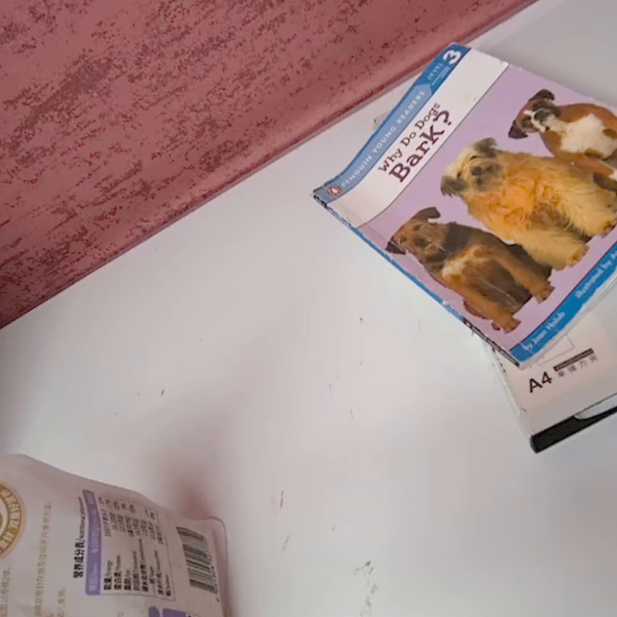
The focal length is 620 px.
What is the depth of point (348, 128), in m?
0.544
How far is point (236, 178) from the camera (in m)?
0.617
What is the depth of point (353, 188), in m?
0.456
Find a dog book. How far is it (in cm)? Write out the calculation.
Position in the image: (509, 187)
Edges: (426, 290), (587, 97)
Size in the image = √((587 - 426)² + (290 - 97)²) = 251 px
True size ≈ 15.1 cm
Depth = focal length · true size / size in the image = 620 · 15.1 / 251 = 37.3 cm
